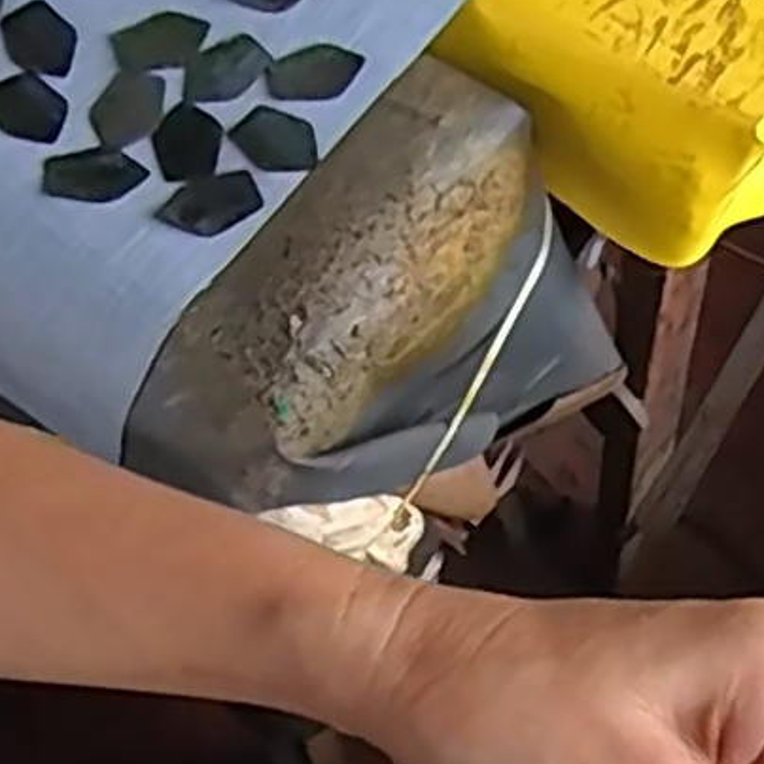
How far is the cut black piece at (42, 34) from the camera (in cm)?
67.6
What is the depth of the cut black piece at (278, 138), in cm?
64.7
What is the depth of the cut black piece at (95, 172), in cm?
63.8
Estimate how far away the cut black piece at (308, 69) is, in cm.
66.3
